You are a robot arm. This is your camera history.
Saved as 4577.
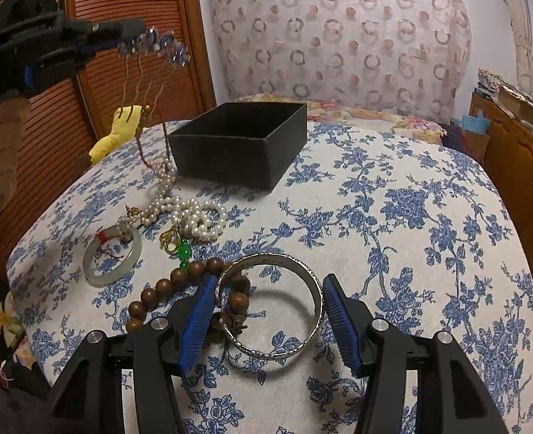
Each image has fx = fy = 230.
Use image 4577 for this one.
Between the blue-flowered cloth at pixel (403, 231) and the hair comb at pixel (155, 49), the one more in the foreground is the hair comb.
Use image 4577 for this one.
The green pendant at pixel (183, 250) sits 182 millimetres from the camera.
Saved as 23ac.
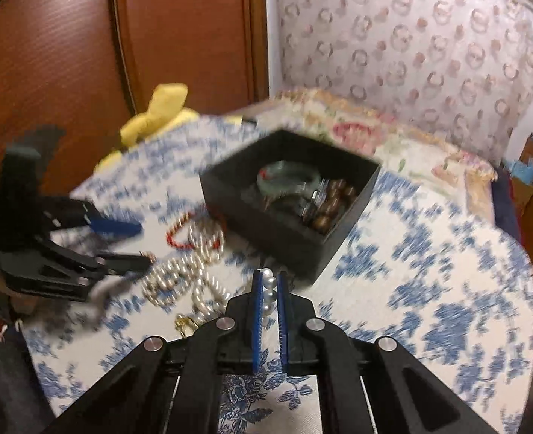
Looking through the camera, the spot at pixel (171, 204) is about 261 millimetres away.
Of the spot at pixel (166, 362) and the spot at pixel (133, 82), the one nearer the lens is the spot at pixel (166, 362).
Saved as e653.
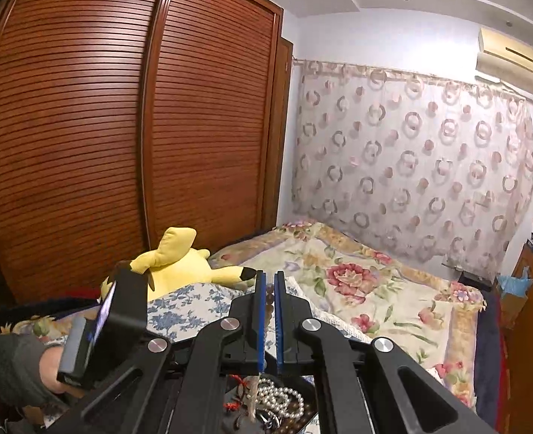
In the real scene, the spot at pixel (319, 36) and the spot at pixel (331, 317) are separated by 2411 millimetres, point to point.
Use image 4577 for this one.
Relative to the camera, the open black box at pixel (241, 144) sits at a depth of 206 millimetres.
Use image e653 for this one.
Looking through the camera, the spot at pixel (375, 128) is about 1717 millimetres away.
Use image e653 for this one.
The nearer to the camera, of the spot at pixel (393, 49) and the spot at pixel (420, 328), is the spot at pixel (420, 328).
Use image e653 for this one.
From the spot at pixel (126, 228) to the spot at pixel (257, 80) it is 974 millimetres.
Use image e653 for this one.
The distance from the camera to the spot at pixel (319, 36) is 1758 millimetres.
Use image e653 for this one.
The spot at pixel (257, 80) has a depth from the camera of 1094 millimetres.
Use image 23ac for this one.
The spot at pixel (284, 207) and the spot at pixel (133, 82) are 825 millimetres apart.
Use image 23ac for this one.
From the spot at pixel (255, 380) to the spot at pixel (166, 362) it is 100 millimetres.
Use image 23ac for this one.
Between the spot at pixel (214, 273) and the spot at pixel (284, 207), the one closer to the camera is the spot at pixel (214, 273).
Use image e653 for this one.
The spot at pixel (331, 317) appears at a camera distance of 778 millimetres.
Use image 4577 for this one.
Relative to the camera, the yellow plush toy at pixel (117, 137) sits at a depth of 574 millimetres.
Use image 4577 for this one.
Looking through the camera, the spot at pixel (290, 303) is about 142 millimetres away.
